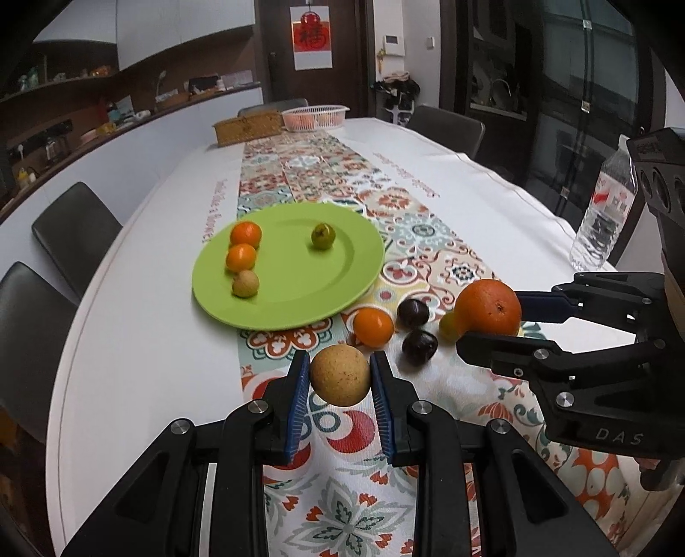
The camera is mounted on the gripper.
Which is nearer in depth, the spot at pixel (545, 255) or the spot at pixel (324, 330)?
the spot at pixel (324, 330)

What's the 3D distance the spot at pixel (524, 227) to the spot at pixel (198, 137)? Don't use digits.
one hundred ninety-nine centimetres

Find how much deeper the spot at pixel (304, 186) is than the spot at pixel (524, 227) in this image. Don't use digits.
eleven centimetres

